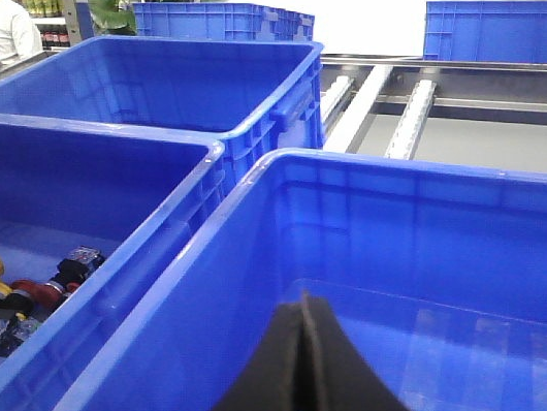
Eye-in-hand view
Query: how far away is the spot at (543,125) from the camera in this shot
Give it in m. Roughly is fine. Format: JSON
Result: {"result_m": 0.99}
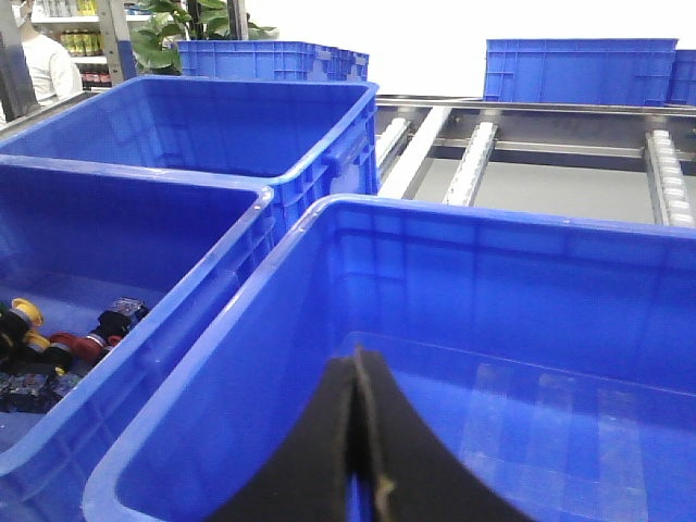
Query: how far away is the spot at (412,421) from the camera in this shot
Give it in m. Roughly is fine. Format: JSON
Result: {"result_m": 0.09}
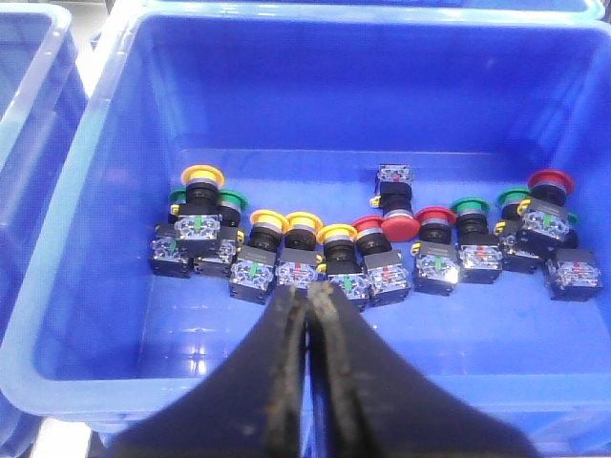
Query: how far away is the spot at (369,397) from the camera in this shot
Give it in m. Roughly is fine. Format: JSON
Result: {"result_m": 0.07}
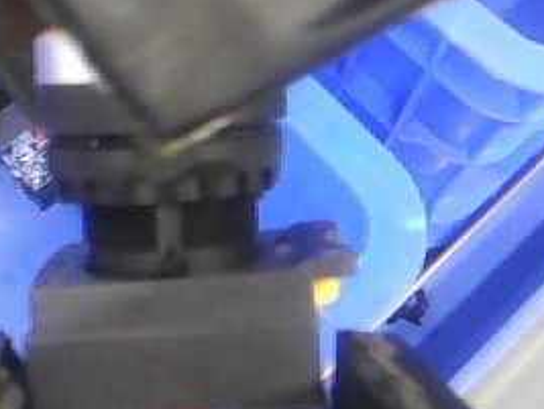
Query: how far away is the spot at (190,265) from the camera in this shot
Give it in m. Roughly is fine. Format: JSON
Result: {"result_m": 0.11}
